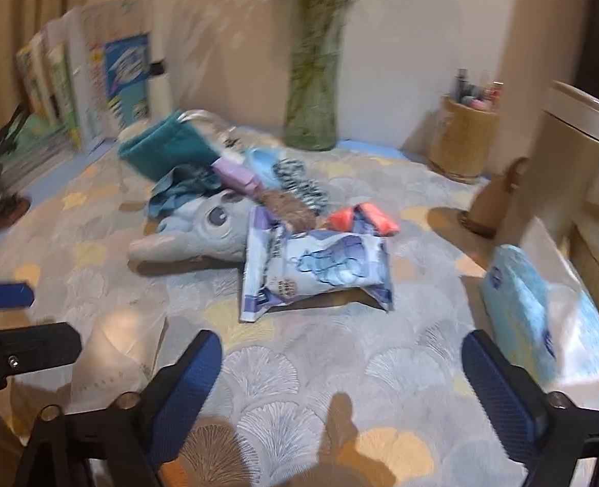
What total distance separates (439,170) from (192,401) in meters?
0.450

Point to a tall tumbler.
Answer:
(572, 159)

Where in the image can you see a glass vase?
[310,108]

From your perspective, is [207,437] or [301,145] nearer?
[207,437]

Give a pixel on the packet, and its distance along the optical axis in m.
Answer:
[315, 272], 0.224 m

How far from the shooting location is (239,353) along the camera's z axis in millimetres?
215

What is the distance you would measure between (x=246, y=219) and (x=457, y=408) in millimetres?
218

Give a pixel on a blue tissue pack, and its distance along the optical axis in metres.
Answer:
(520, 308), 0.176 metres

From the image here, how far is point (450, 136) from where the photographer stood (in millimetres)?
394

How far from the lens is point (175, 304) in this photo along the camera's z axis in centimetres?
24.5

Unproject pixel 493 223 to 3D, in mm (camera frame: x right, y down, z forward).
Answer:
(209, -22, 296)

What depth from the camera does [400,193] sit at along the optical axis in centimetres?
38.2

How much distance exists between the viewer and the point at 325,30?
37.9cm

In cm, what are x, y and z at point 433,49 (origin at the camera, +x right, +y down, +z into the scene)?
(19.7, -30.4, 39.0)

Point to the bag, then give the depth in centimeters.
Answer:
(115, 359), 16.4 centimeters

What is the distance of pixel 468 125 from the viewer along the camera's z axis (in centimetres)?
36.7

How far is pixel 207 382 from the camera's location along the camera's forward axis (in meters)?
0.099

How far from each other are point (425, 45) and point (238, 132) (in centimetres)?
35.0

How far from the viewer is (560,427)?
4.5cm

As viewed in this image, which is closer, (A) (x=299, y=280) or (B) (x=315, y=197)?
(A) (x=299, y=280)

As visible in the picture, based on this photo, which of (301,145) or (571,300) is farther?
(301,145)

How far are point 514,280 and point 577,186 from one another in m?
0.100

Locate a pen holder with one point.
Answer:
[469,144]
